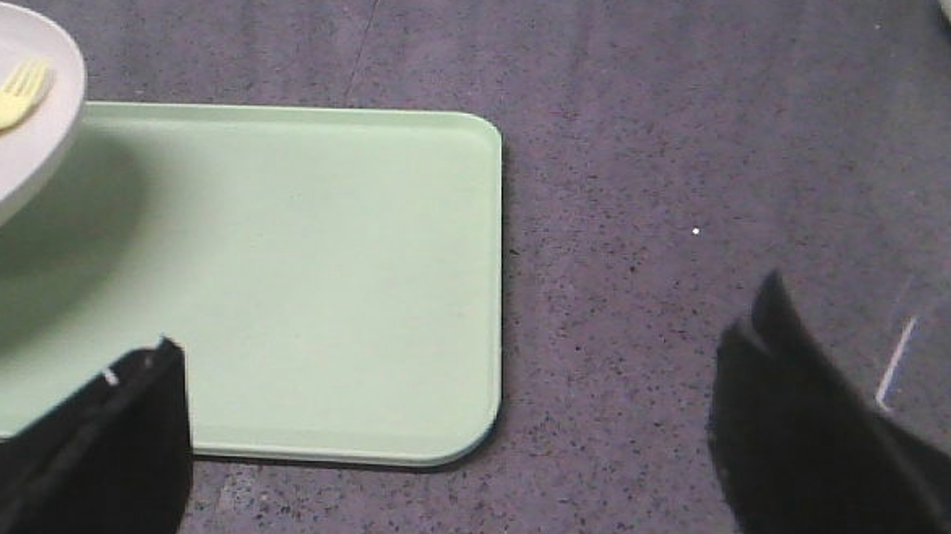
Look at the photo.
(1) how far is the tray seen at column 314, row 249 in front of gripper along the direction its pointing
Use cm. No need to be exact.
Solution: Around 30 cm to go.
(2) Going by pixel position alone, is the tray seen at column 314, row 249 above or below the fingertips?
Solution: The tray seen at column 314, row 249 appears above the fingertips in the frame.
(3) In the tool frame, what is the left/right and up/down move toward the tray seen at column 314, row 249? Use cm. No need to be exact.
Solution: The alignment correction needed for the tray seen at column 314, row 249 in the end effector's frame is 7 cm left and 12 cm down.
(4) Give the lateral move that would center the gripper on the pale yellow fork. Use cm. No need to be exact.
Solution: Probably 24 cm left.
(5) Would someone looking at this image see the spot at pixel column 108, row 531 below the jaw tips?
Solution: Yes.
